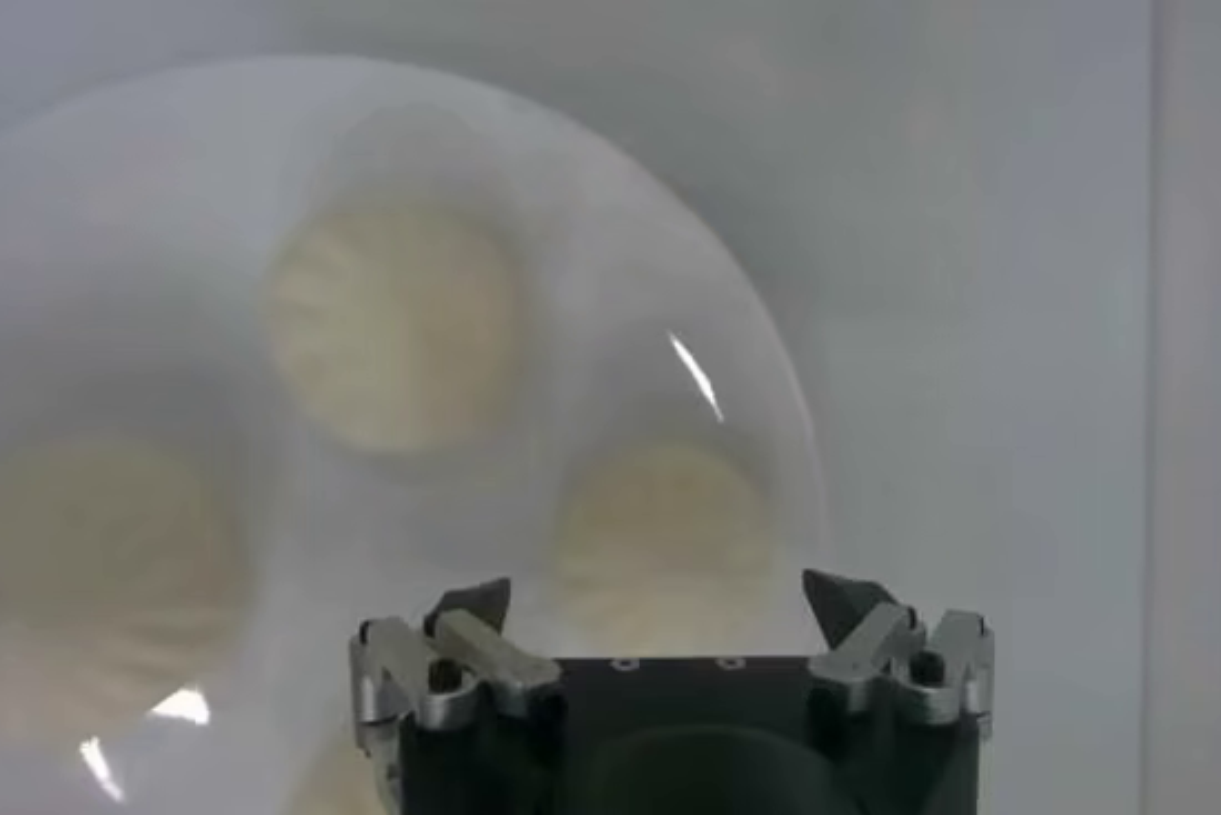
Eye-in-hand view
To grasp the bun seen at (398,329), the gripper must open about 8 cm.
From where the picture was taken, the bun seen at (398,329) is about 24 cm away.
